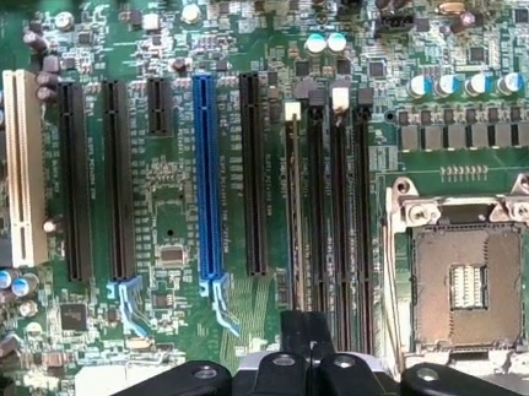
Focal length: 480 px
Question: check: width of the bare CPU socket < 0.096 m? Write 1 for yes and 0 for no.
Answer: 1

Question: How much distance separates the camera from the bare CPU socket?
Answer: Depth: 0.22 m.

